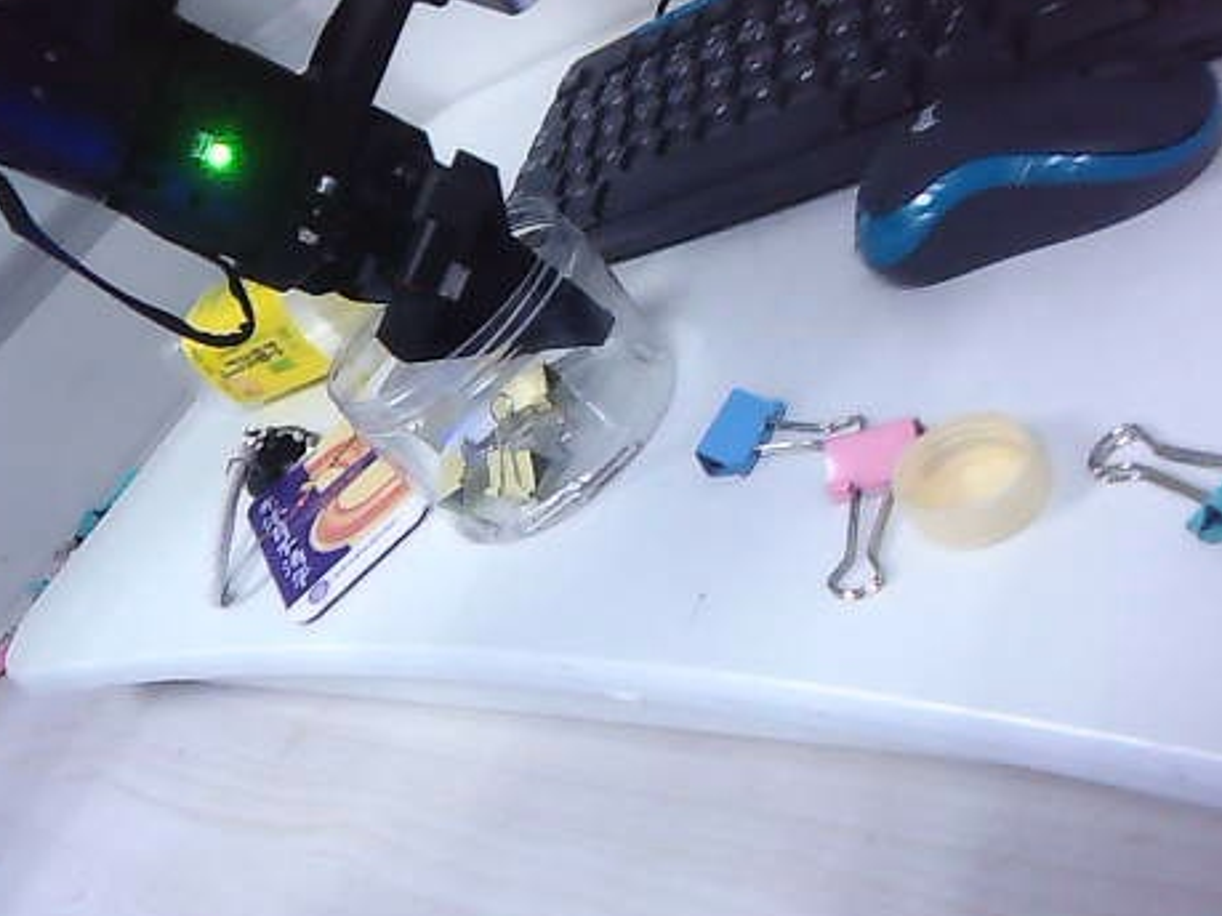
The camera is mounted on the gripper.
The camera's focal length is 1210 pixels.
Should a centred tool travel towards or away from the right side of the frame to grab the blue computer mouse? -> towards
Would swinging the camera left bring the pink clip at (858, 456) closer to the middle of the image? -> no
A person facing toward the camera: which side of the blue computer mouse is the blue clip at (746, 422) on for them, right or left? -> right
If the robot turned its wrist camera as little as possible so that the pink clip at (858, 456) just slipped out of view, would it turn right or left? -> left
